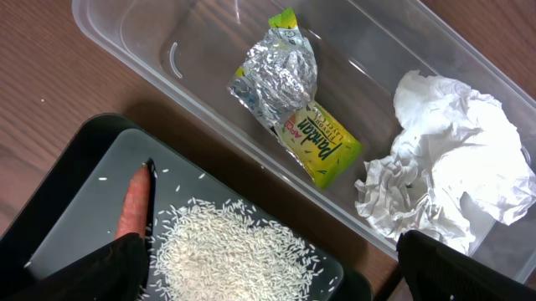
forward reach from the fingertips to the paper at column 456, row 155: 0.11m
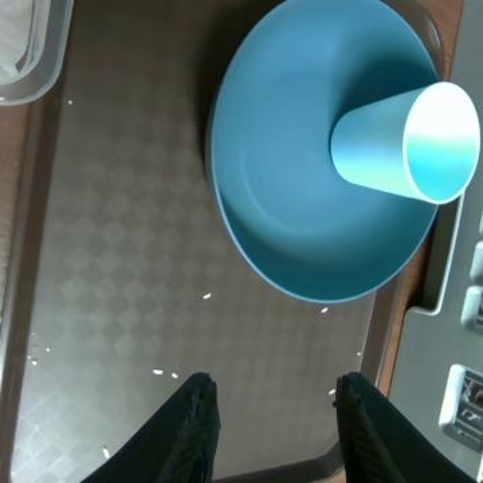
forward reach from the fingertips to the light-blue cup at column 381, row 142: 0.20m
